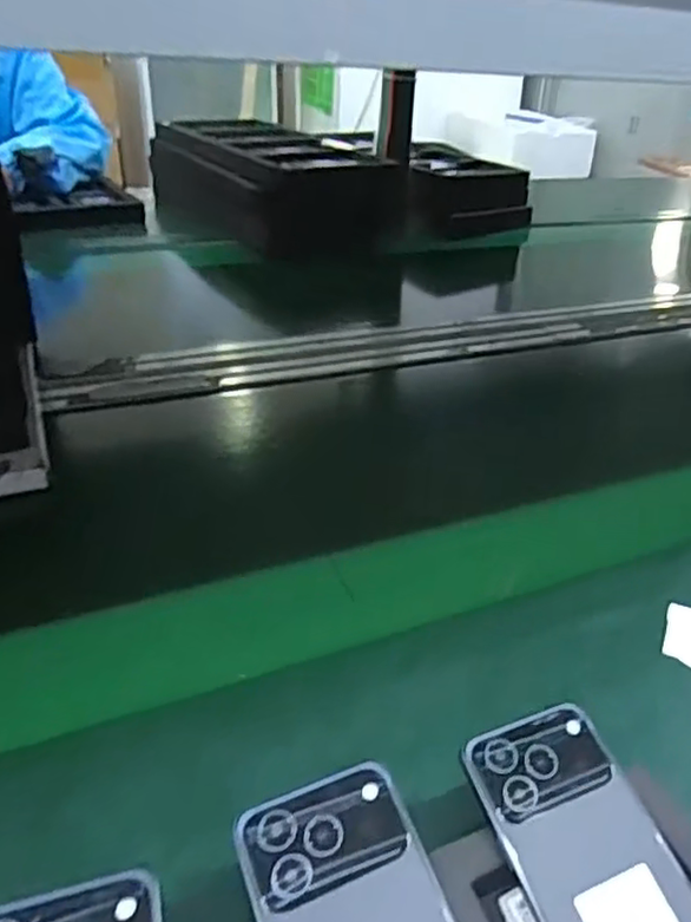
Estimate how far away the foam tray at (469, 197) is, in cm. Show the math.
Edge pixels: (408, 191), (529, 191)
True size ≈ 22.9 cm
Size in pixels = 529 − 408 = 121 px
Focal length ≈ 750 px
Depth = focal length × true size ÷ size in pixels = 750 × 22.9 ÷ 121 = 141.9 cm
